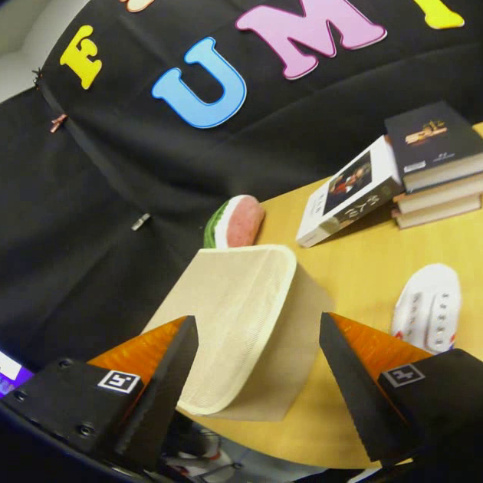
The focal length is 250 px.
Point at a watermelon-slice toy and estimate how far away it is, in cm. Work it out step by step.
Location: (235, 223)
Opposite edges: (208, 221), (262, 221)
Apparent size = 262 − 208 = 54 px
Physical size ≈ 15.4 cm
Depth = focal length × physical size ÷ apparent size = 250 × 15.4 ÷ 54 = 71.3 cm
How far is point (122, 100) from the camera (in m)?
0.787
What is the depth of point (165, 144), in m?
0.896
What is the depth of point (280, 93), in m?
0.671
